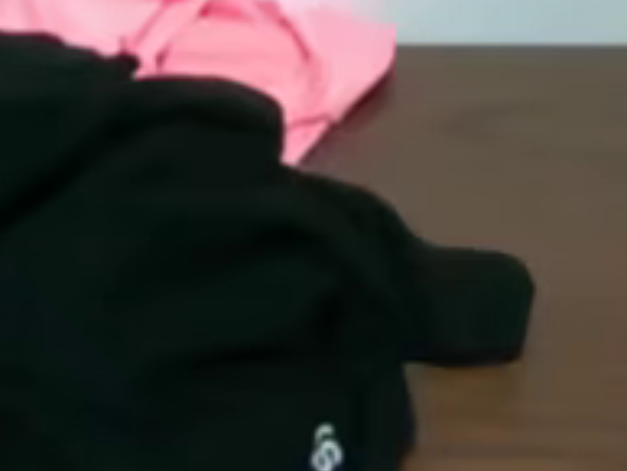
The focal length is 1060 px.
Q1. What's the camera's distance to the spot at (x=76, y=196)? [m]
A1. The image puts the spot at (x=76, y=196) at a depth of 0.299 m.

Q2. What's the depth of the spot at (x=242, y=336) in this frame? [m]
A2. The spot at (x=242, y=336) appears at a camera distance of 0.292 m.

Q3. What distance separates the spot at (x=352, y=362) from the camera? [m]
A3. In camera coordinates, the spot at (x=352, y=362) has a depth of 0.337 m.

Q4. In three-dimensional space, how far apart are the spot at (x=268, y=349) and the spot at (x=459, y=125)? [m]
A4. A straight line from the spot at (x=268, y=349) to the spot at (x=459, y=125) would be 0.259 m long.

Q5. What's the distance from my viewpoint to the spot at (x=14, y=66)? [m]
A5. Seen from the camera, the spot at (x=14, y=66) lies at a depth of 0.351 m.

